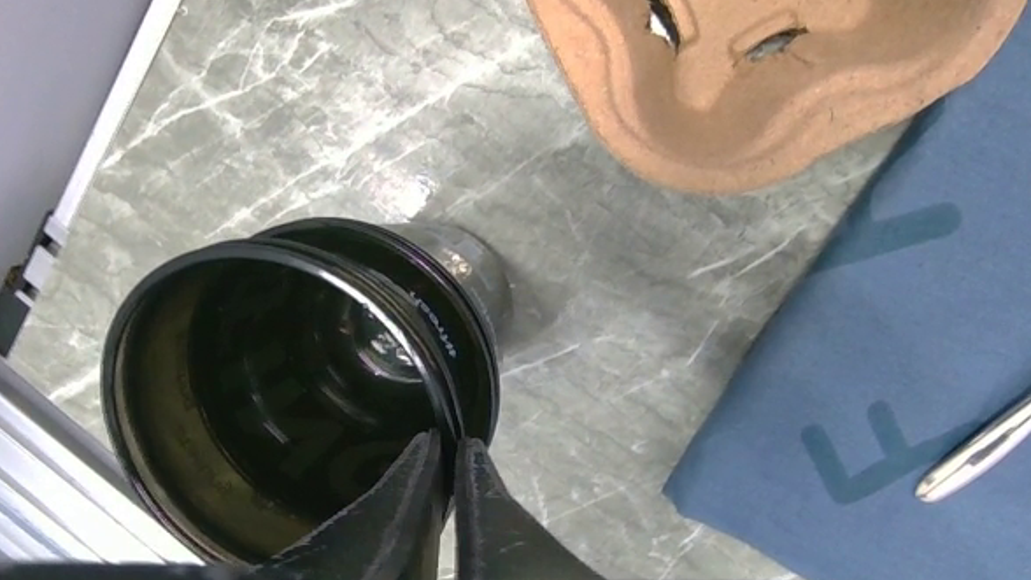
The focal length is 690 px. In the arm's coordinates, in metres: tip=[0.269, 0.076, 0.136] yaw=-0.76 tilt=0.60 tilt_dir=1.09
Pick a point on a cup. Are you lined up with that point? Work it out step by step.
Cup: pixel (270, 400)
Going straight down, the gripper lands at: (468, 419)
Error right in the picture ≈ -0.060 m
Error up in the picture ≈ -0.005 m (measured parallel to the ground, though from here the point appears above the landing spot)
Picture right, in the arm's axes = (cos(yaw), sin(yaw)) = (cos(-0.76), sin(-0.76)) = (0.725, -0.689)
Picture up, in the arm's axes = (-sin(yaw), cos(yaw)) = (0.689, 0.725)
Move = error right * picture right + error up * picture up = -0.060 * (0.725, -0.689) + (-0.005) * (0.689, 0.725) = (-0.047, 0.038) m
Goal = tip + move = (0.269, 0.076) + (-0.047, 0.038) = (0.222, 0.114) m
Distance to move = sqrt((-0.047)^2 + 0.038^2) = 0.060 m
Lined up (within 0.02 m)? 0.060 >= 0.02, so no
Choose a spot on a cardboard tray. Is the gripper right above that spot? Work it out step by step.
Cardboard tray: pixel (744, 49)
Going straight down, the gripper lands at: (468, 419)
Error right in the picture ≈ 0.065 m
Error up in the picture ≈ 0.091 m
Picture right, in the arm's axes = (cos(yaw), sin(yaw)) = (cos(-0.76), sin(-0.76)) = (0.725, -0.689)
Picture up, in the arm's axes = (-sin(yaw), cos(yaw)) = (0.689, 0.725)
Move = error right * picture right + error up * picture up = 0.065 * (0.725, -0.689) + 0.091 * (0.689, 0.725) = (0.110, 0.021) m
Goal = tip + move = (0.269, 0.076) + (0.110, 0.021) = (0.379, 0.097) m
Distance to move = sqrt(0.110^2 + 0.021^2) = 0.112 m
Lined up (within 0.02 m)? 0.112 >= 0.02, so no
